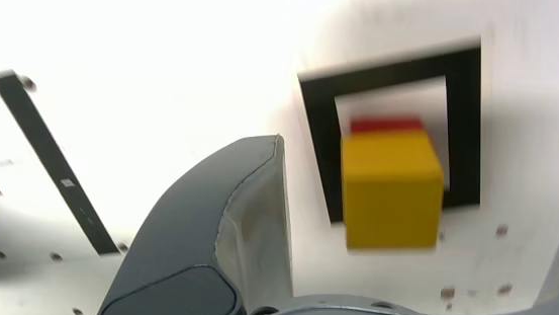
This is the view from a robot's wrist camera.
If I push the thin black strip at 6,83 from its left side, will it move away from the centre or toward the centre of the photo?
toward the centre
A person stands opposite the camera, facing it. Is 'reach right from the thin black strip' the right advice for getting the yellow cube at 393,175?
no
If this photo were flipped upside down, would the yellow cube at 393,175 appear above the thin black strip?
yes
